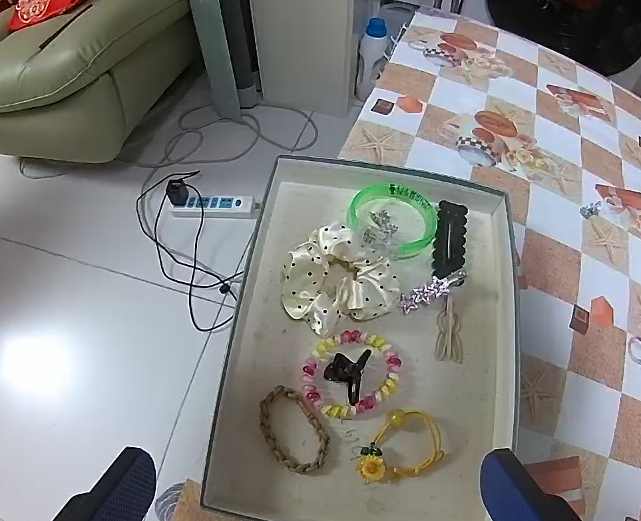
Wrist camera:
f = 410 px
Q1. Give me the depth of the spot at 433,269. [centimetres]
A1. ~33.9 cm

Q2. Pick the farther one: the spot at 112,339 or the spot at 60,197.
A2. the spot at 60,197

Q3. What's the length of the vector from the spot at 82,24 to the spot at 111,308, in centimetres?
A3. ~69.9 cm

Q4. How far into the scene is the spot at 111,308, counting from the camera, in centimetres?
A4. ~93.2 cm

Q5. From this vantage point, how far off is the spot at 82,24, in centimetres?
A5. ~68.9 cm

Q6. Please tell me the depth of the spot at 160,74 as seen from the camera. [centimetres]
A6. ~97.8 cm

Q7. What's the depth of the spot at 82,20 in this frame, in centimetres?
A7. ~69.9 cm

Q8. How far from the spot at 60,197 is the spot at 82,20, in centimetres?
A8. ~60.7 cm

